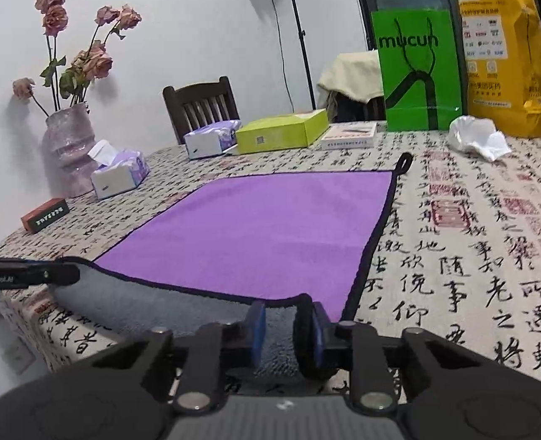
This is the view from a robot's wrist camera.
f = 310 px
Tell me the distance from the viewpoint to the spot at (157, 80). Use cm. The depth is 110.3cm.
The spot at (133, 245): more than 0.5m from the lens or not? nope
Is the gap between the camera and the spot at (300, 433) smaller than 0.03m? nope
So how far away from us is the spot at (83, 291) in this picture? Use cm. The depth is 23.5cm.
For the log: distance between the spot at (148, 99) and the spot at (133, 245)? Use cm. Looks like 94.6cm.
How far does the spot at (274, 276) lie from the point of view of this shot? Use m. I'd say 0.228m.
